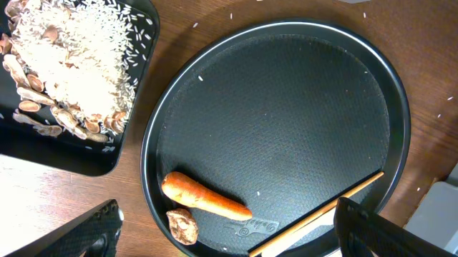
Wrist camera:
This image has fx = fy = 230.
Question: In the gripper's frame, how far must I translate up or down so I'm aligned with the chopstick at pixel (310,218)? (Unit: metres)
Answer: For the arm to point straight at the chopstick at pixel (310,218), its up/down shift in gripper coordinates is 0.208 m down.

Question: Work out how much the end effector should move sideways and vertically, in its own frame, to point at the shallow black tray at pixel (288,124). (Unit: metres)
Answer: To center the shallow black tray at pixel (288,124) on the tool axis, the gripper moves 0.078 m to the right and 0.056 m down.

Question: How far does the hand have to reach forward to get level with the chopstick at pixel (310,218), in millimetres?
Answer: 189 mm along the approach axis.

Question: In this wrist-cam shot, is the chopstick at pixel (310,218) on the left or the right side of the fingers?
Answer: Right!

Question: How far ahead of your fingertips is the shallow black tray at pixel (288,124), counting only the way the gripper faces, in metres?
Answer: I'd say 0.205 m.

